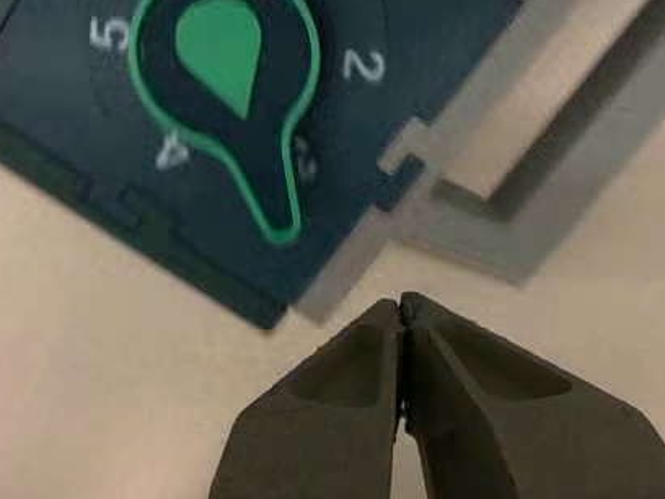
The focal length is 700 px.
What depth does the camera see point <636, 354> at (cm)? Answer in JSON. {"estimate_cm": 28.8}
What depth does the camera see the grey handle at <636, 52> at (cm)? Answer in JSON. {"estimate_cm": 16.8}
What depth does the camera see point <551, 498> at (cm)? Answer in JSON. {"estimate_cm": 7.2}
